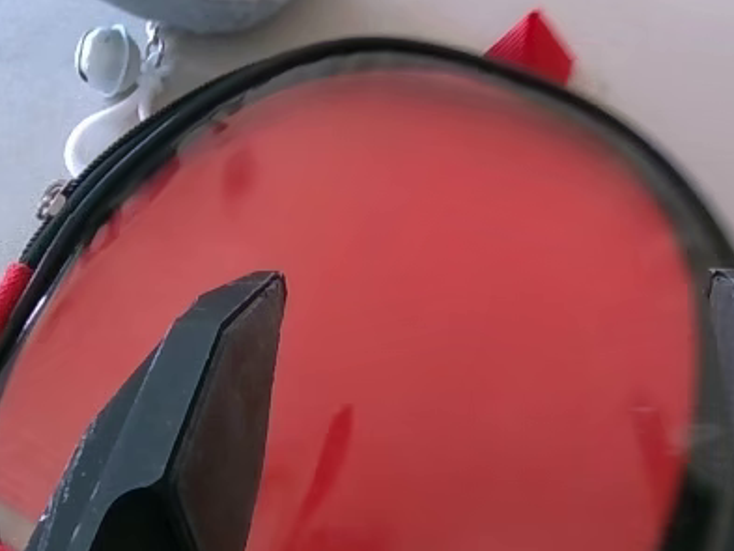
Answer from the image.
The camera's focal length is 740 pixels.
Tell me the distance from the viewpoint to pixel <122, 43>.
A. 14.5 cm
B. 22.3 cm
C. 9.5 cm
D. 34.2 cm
B
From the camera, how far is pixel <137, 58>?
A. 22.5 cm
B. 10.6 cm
A
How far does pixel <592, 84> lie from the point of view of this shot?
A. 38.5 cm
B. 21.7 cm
B
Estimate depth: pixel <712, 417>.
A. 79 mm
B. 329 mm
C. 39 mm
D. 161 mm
D
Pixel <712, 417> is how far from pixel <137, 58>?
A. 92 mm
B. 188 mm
B
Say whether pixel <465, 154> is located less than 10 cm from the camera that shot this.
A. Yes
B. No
B
